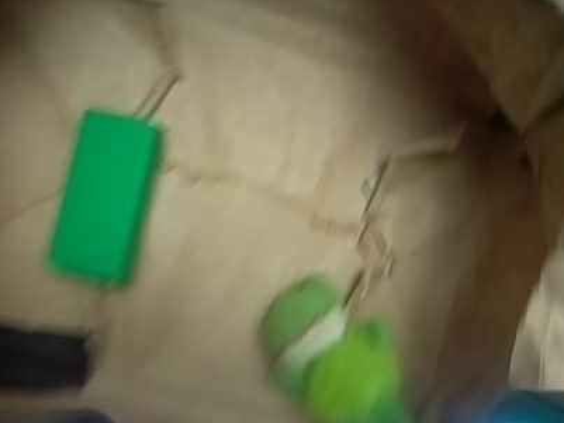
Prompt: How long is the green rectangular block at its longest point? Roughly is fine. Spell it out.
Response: six centimetres

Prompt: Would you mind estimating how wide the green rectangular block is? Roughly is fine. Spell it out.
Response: three centimetres

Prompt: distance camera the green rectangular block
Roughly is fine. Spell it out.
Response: eighteen centimetres

